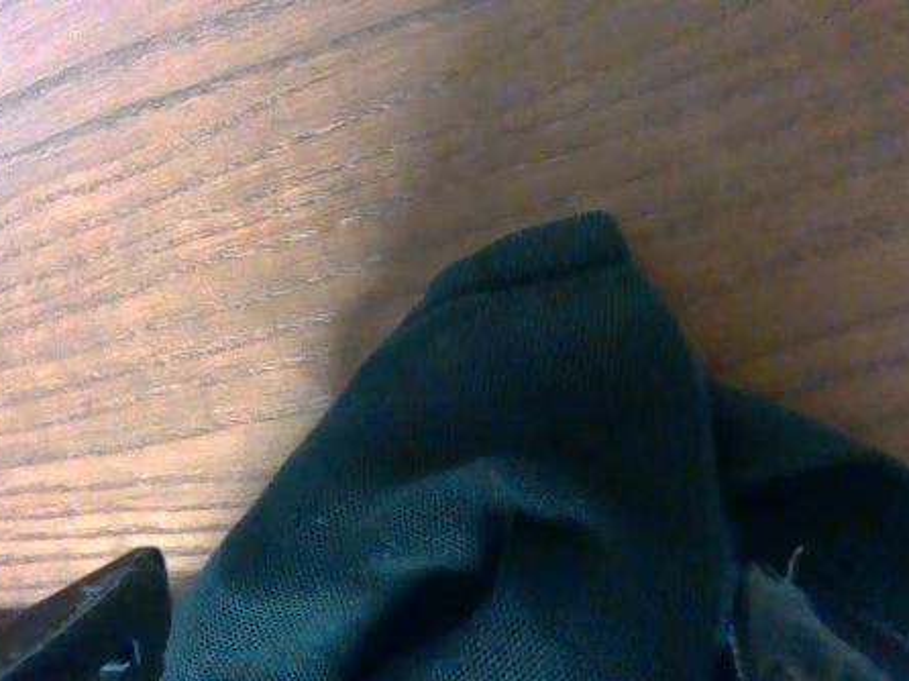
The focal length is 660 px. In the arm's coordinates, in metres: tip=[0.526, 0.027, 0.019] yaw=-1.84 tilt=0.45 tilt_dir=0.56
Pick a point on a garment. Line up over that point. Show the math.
Garment: pixel (561, 543)
Spot straight below the gripper: (463, 590)
Gap right in the image ≈ 0.014 m
Gap up in the image ≈ 0.009 m
Image right, in the arm's axes = (cos(yaw), sin(yaw)) = (cos(-1.84), sin(-1.84)) = (-0.266, -0.964)
Image up, in the arm's axes = (-sin(yaw), cos(yaw)) = (0.964, -0.266)
Move = gap right * image right + gap up * image up = 0.014 * (-0.266, -0.964) + 0.009 * (0.964, -0.266) = (0.005, -0.016) m
Target = tip + move = (0.526, 0.027) + (0.005, -0.016) = (0.531, 0.011) m
Length of the move = sqrt(0.005^2 + (-0.016)^2) = 0.017 m
Lined up before the move (within 0.02 m)? 0.017 < 0.02, so yes
